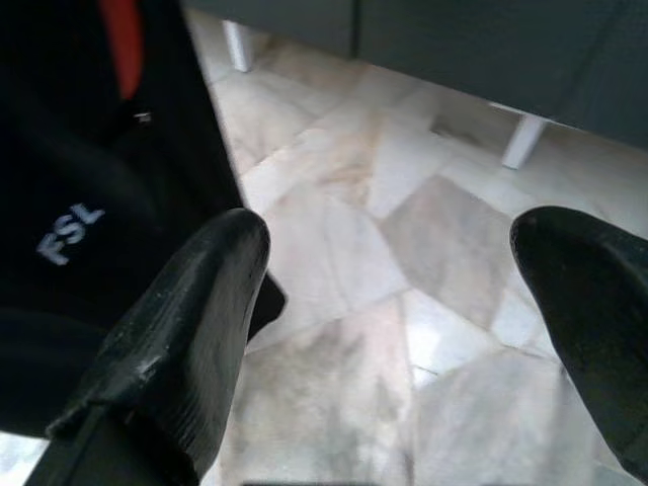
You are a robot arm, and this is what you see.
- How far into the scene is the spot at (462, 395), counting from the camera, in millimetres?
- Around 633 millimetres.
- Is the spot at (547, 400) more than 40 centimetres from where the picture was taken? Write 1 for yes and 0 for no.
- 1
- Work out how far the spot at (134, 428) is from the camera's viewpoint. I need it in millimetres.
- Around 61 millimetres.
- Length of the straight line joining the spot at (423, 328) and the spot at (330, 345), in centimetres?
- Around 16.1 centimetres.
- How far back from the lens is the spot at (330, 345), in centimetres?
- Around 68.3 centimetres.
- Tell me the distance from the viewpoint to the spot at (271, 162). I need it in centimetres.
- Around 87.1 centimetres.
